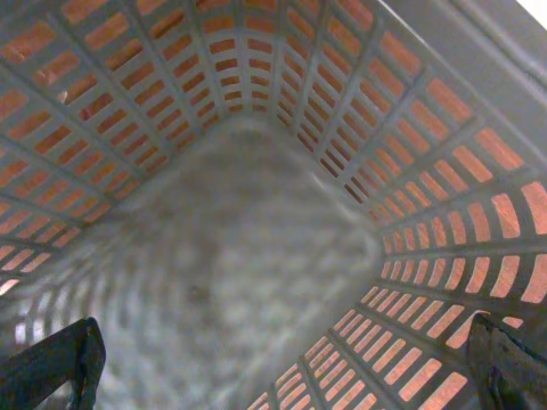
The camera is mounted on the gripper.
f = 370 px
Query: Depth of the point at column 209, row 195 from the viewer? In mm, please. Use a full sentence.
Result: Along the camera's viewing axis, the point at column 209, row 195 is 394 mm out.
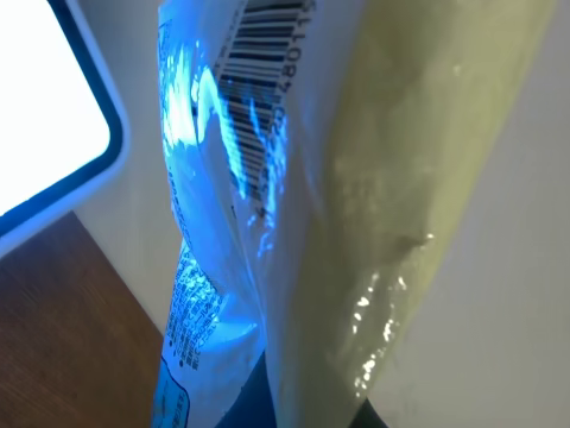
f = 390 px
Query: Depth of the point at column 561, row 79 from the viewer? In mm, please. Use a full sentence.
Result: Along the camera's viewing axis, the point at column 561, row 79 is 172 mm out.
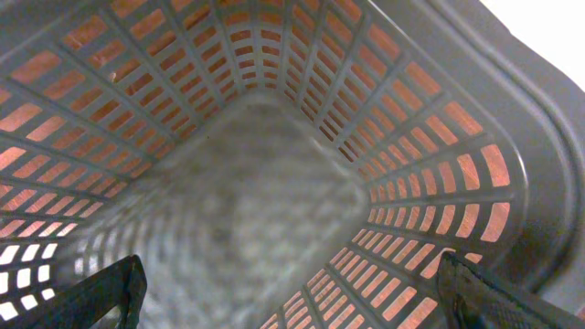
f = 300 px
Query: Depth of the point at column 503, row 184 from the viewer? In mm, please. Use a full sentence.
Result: Along the camera's viewing axis, the point at column 503, row 184 is 171 mm out.
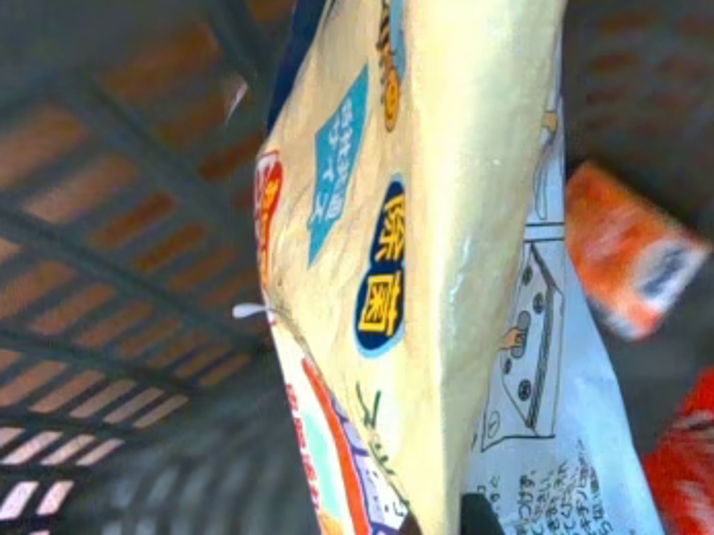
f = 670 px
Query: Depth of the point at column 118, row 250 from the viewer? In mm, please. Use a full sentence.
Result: Along the camera's viewing axis, the point at column 118, row 250 is 204 mm out.
